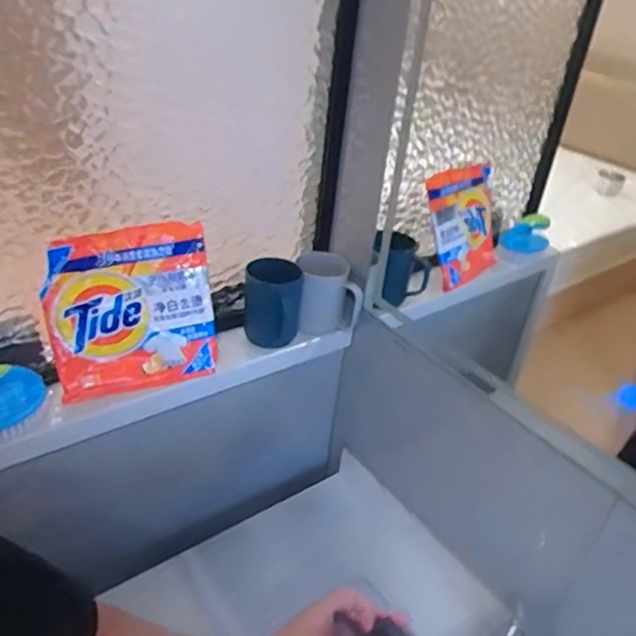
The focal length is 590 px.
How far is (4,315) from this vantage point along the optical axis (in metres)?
0.66

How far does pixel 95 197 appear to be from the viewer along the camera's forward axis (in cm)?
66.5

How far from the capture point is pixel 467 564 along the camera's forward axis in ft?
3.31

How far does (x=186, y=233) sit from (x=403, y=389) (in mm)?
484

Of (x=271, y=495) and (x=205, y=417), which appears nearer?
(x=205, y=417)

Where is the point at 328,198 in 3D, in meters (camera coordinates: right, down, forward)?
(0.015, -0.177, 0.881)

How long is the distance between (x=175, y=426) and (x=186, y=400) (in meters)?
0.04

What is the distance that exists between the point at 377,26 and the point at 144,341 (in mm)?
500

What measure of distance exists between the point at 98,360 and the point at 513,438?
2.235ft

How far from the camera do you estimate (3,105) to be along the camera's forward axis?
1.840 ft

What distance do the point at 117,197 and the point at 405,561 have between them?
2.460 feet

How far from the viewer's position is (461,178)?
1.05m

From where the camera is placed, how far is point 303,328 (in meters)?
0.90

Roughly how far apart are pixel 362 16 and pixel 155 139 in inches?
12.22

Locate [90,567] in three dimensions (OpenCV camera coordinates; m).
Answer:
(-0.302, 0.332, 0.787)

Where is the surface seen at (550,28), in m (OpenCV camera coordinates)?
(0.388, -0.483, 0.989)

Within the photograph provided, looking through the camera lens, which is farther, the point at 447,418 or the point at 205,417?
the point at 447,418

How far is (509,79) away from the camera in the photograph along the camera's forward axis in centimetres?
100.1

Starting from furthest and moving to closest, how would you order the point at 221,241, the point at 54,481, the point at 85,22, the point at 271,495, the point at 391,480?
the point at 391,480 → the point at 271,495 → the point at 221,241 → the point at 54,481 → the point at 85,22

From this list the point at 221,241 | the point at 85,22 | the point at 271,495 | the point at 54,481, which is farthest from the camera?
the point at 271,495

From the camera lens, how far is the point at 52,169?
2.033 feet

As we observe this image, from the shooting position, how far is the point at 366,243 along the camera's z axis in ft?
2.96

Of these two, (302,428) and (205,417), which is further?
(302,428)
